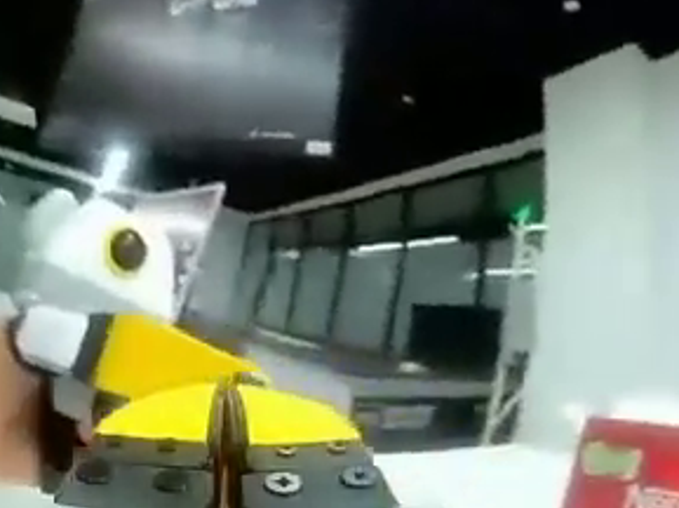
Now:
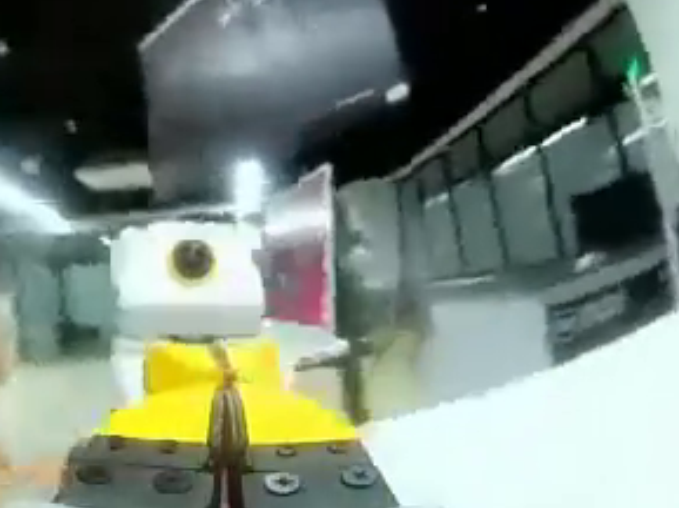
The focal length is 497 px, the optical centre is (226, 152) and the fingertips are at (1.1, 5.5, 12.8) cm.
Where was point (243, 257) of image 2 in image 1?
[166, 262]
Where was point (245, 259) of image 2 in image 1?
[168, 265]
